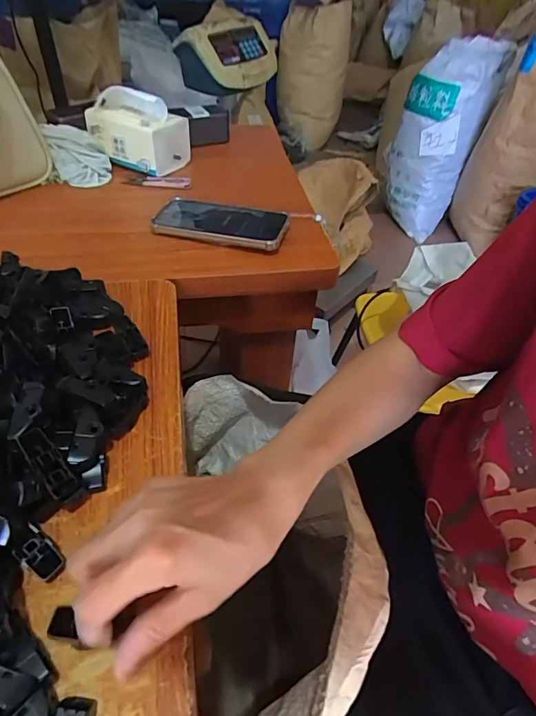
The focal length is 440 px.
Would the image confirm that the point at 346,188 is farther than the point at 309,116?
No

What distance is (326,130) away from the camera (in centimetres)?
216.6

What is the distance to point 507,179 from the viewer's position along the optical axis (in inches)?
53.50

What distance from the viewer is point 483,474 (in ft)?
0.91

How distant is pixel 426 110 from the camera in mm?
1422

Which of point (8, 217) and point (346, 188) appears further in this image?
point (346, 188)

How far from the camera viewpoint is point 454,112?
1363mm

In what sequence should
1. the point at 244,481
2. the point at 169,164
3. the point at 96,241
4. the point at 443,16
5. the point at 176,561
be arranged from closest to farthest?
the point at 176,561 → the point at 244,481 → the point at 96,241 → the point at 169,164 → the point at 443,16

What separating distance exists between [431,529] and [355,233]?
3.658 ft

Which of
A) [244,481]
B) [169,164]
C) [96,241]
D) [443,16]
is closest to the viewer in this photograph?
[244,481]

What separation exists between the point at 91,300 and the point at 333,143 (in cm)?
212.5

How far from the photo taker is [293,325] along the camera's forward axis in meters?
0.61

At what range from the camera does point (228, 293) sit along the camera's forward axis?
0.53m

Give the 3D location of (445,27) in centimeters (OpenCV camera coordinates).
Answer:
(79.8, -148.5, 199.8)

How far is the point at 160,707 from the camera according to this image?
0.24 m

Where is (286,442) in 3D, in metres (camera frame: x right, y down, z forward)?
(0.012, 0.055, 0.291)

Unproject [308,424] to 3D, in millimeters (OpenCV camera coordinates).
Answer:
(28, 46, 305)

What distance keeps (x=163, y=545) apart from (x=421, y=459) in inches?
13.24

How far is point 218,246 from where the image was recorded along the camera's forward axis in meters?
0.55

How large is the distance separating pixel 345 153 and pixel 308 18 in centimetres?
62.9

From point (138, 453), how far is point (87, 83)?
1.52 metres

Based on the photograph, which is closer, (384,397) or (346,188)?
(384,397)

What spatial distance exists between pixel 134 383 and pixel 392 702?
12.84 inches
